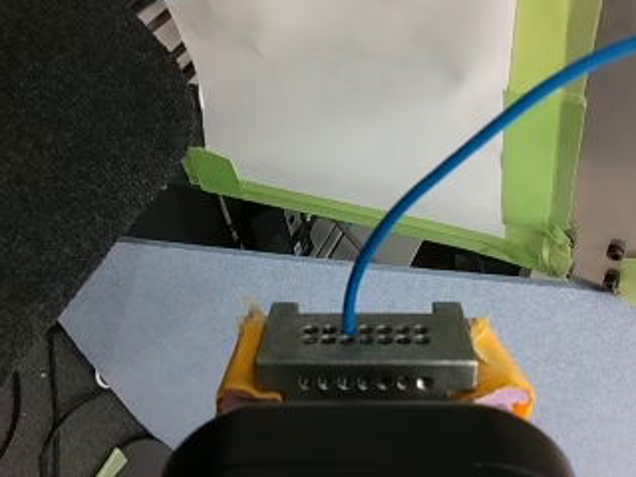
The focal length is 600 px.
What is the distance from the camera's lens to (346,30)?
1.191ft

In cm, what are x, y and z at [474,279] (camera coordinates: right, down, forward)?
(11.6, 3.0, 44.0)

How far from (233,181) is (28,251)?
18.6 cm

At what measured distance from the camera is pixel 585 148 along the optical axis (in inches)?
13.13

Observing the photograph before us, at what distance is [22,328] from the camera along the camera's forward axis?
0.405m

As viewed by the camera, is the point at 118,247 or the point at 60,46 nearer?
the point at 60,46

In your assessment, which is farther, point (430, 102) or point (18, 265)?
point (18, 265)

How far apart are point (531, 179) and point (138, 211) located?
0.931ft

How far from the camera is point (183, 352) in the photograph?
2.097 feet

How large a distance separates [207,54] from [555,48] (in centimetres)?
26.4

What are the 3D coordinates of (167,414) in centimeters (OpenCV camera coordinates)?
(-19.2, 22.6, 77.8)

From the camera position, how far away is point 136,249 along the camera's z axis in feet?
1.767

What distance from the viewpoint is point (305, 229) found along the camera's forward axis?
1037mm

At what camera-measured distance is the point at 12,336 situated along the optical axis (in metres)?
0.401

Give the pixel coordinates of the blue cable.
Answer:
(428, 187)

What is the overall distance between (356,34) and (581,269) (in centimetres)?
21.9

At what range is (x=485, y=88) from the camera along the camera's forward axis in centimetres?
33.6

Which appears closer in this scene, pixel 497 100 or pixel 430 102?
pixel 497 100
